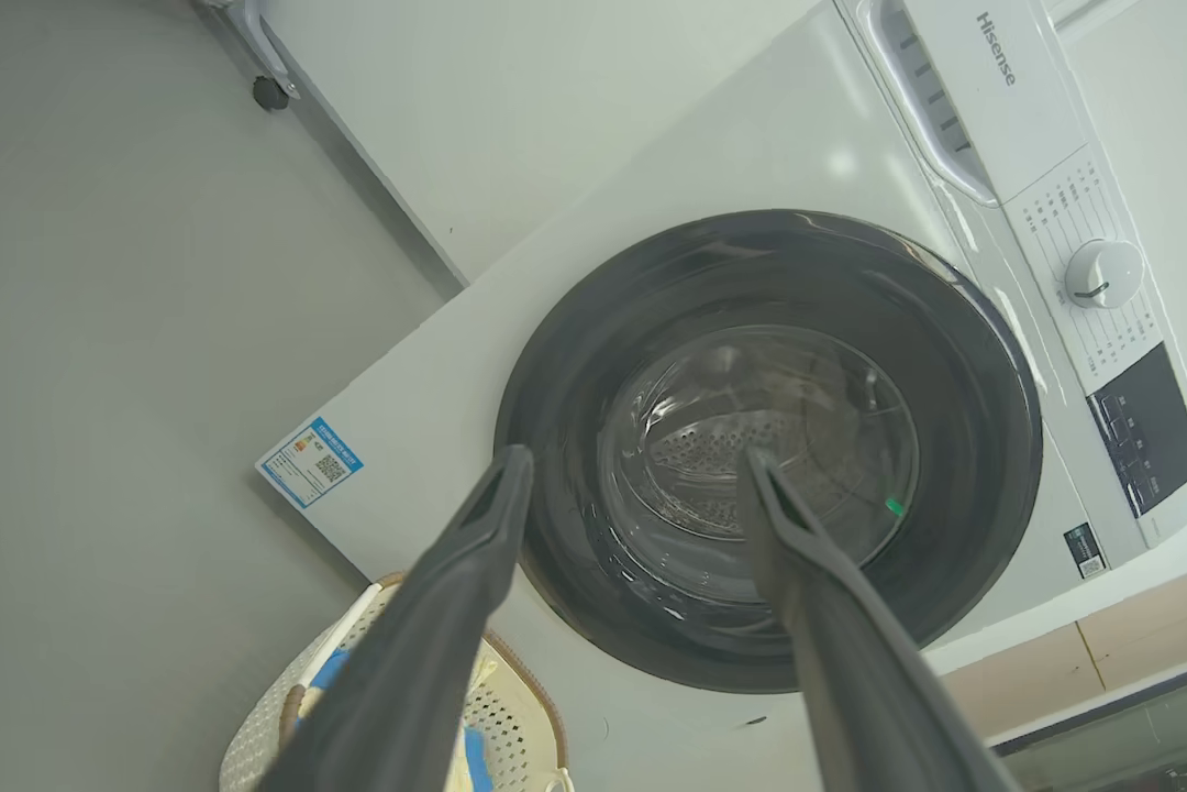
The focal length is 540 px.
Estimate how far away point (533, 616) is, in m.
0.598
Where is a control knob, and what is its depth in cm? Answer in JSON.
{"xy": [1102, 273], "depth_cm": 43.6}
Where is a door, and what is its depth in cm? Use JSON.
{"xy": [971, 440], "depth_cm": 46.2}
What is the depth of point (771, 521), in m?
0.091
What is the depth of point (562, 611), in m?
0.540
